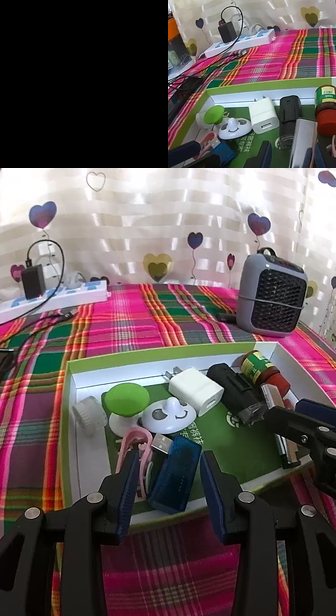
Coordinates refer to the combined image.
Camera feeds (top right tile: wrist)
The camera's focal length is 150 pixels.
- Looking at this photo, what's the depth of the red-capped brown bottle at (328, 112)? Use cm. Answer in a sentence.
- The camera sees the red-capped brown bottle at (328, 112) at a depth of 13 centimeters.
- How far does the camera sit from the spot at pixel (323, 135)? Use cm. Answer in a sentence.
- The range from the camera to the spot at pixel (323, 135) is 13 centimeters.
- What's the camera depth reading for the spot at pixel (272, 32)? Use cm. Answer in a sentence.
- Measured from the camera, the spot at pixel (272, 32) is 45 centimeters away.
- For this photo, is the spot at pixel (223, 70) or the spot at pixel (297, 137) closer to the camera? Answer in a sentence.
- Between the spot at pixel (297, 137) and the spot at pixel (223, 70), the nearer to the camera turns out to be the spot at pixel (297, 137).
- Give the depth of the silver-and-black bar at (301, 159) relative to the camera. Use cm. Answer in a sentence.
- The silver-and-black bar at (301, 159) sits 10 centimeters from the camera.
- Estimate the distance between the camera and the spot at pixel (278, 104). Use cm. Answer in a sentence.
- The spot at pixel (278, 104) lies at roughly 20 centimeters from the camera.
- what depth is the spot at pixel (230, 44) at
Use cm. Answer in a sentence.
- Relative to the camera, the spot at pixel (230, 44) sits at a depth of 48 centimeters.
